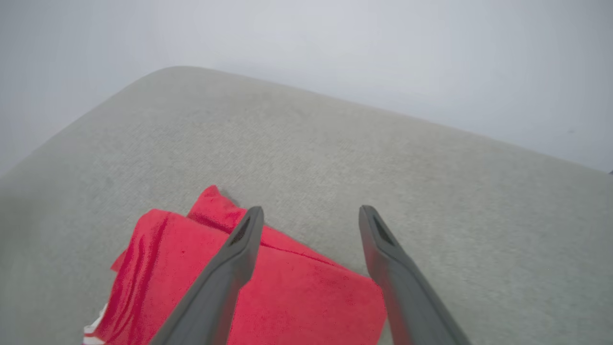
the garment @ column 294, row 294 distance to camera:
21 cm.
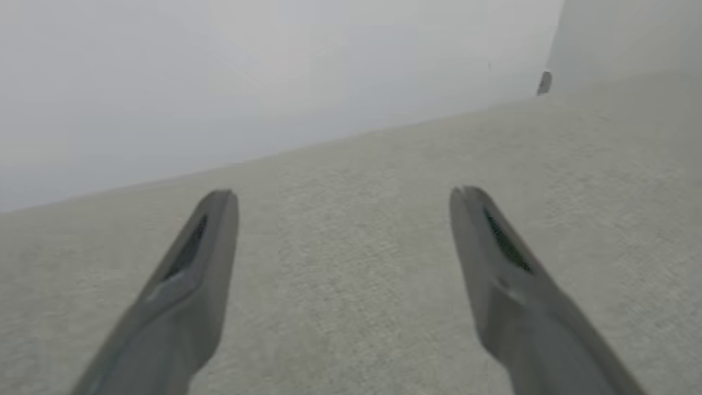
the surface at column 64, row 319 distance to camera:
23 cm.
